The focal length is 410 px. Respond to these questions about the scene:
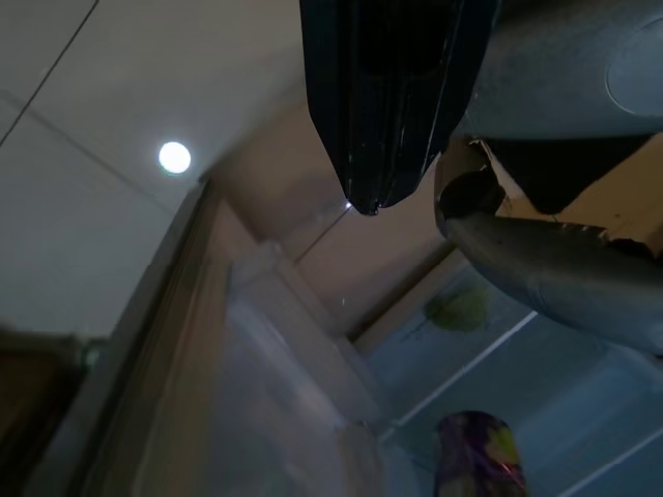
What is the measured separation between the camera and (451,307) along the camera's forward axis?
2.258ft

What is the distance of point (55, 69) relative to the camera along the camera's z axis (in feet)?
2.23

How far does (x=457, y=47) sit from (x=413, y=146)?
19 millimetres

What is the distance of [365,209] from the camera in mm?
97

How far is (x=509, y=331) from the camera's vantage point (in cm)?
62.9

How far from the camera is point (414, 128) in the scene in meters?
0.07

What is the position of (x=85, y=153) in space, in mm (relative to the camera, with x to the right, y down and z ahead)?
(-436, -181, 721)

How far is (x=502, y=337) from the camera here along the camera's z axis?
0.63 m

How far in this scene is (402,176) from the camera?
0.09 meters

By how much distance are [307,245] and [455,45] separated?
2.375ft

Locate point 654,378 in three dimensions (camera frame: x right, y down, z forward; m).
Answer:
(0.399, 0.152, 0.495)

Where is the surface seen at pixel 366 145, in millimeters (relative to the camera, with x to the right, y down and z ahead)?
(7, -21, 79)

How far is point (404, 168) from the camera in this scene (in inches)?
3.28

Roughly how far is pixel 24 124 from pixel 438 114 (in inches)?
33.52

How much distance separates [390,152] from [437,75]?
17 mm

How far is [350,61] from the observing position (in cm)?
6.6
